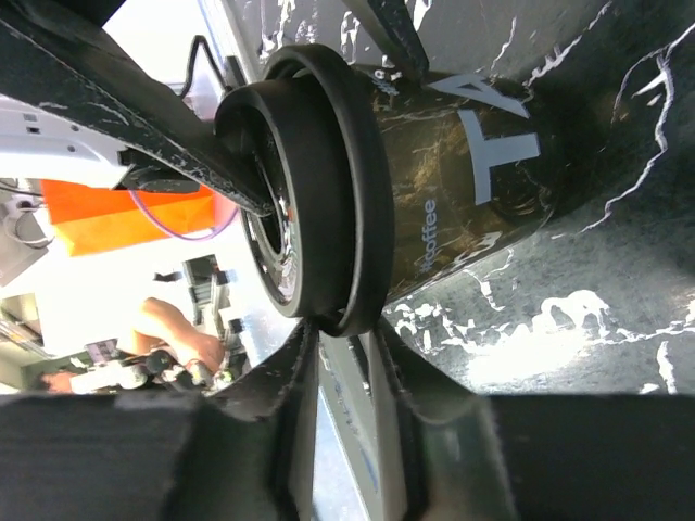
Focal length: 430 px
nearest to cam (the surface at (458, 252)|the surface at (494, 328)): the surface at (458, 252)
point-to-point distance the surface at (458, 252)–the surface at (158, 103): 9.5 cm
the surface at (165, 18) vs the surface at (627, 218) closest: the surface at (627, 218)
